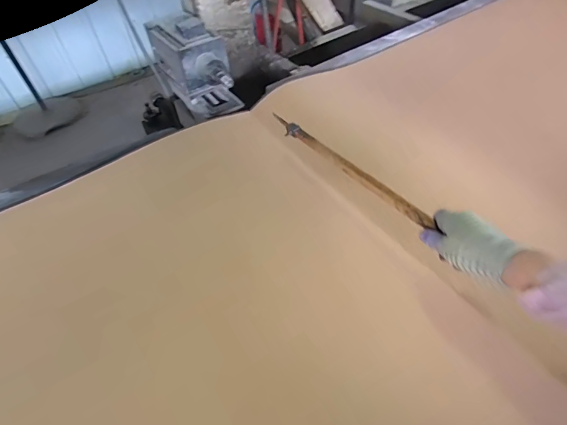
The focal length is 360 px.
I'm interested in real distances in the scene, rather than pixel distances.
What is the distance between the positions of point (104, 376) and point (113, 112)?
7.521 feet

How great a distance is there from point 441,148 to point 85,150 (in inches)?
78.48

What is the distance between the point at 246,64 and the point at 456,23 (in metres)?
0.839

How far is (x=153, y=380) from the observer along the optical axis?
455mm

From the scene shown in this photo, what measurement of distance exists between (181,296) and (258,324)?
0.430ft

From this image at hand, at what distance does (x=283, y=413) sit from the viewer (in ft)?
1.725

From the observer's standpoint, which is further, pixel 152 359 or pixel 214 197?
pixel 214 197

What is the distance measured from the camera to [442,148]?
1199 mm

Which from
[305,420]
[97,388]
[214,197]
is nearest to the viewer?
[97,388]

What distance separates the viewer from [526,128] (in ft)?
3.531

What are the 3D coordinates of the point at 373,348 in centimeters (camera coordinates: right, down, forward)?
(14.6, 22.0, 58.6)

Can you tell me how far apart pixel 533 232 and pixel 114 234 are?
1.056 metres

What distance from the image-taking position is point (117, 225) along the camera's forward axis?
1.779ft

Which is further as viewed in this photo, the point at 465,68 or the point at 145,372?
the point at 465,68

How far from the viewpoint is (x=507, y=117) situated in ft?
3.687

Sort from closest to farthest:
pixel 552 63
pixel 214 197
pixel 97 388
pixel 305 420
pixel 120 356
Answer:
1. pixel 97 388
2. pixel 120 356
3. pixel 305 420
4. pixel 214 197
5. pixel 552 63

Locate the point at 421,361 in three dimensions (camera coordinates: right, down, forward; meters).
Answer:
(0.216, 0.233, 0.564)

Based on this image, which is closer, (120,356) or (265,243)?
(120,356)

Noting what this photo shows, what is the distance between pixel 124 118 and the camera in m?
2.357

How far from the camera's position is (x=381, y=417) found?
0.545m

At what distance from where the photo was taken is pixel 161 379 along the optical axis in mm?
464

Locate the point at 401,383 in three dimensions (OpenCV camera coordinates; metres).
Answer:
(0.184, 0.265, 0.562)

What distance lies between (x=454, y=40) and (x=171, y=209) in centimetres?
130.6
